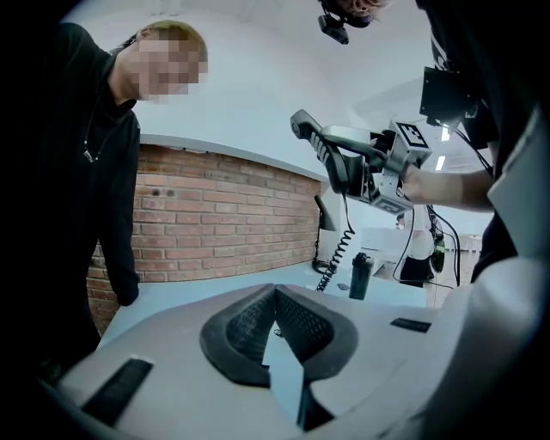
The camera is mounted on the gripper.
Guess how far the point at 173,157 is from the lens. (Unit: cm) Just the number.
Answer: 52.3
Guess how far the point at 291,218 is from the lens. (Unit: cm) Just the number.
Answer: 93.0
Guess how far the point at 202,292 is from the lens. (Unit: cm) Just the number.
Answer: 49.8
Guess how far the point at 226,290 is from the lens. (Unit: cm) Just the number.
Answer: 54.6
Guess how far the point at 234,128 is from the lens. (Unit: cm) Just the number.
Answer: 54.9
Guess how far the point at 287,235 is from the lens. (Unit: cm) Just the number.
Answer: 91.3
